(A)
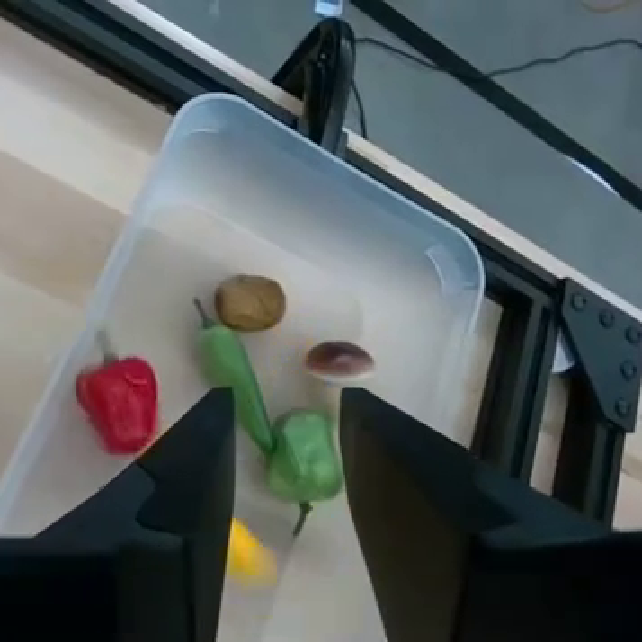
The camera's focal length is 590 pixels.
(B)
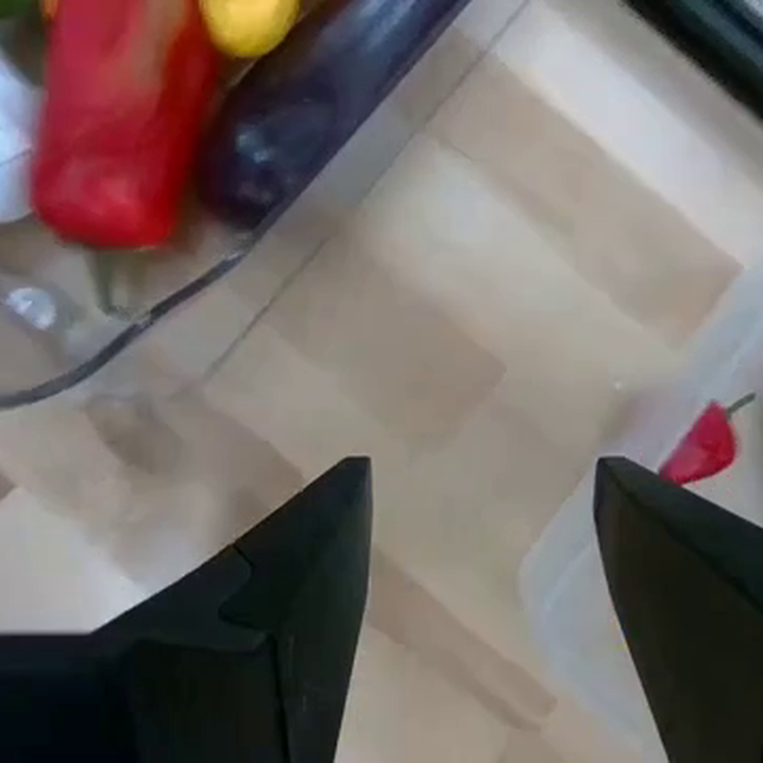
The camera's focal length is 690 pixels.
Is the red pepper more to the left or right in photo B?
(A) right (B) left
(B)
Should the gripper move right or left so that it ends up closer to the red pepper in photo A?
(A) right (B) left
(B)
